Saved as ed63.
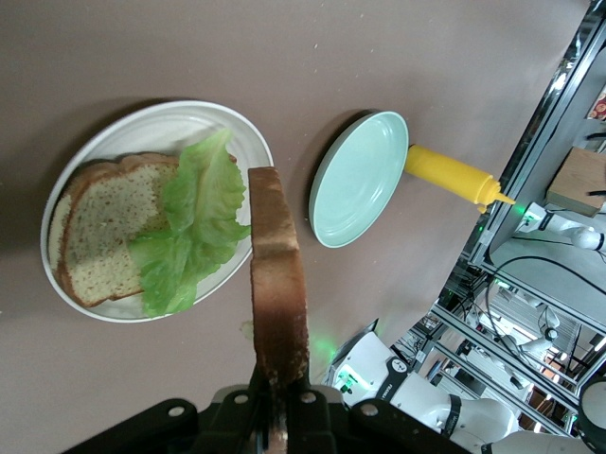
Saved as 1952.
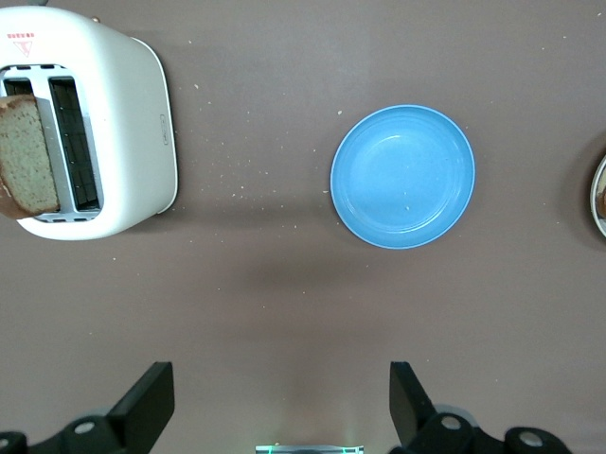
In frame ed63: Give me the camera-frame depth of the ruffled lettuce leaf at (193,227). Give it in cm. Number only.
28.6
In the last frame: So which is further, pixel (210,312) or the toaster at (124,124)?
pixel (210,312)
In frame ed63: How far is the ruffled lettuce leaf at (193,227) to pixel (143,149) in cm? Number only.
6.7
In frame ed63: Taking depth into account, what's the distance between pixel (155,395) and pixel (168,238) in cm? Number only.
25.6
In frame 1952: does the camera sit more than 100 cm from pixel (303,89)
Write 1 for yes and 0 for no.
0
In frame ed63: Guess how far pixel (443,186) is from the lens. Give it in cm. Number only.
56.7
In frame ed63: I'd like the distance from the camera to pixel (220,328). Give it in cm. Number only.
46.3
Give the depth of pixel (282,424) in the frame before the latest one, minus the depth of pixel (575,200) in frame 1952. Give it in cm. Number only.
-40.5
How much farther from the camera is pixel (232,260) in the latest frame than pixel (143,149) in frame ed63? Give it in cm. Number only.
29.5
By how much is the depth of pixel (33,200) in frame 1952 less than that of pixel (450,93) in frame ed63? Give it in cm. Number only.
28.7
